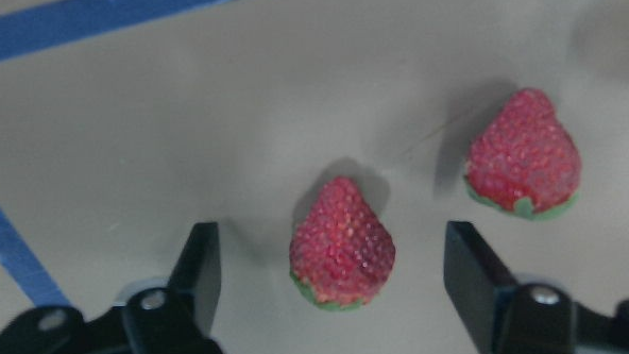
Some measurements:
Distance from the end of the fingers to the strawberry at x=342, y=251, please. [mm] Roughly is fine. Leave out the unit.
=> 22
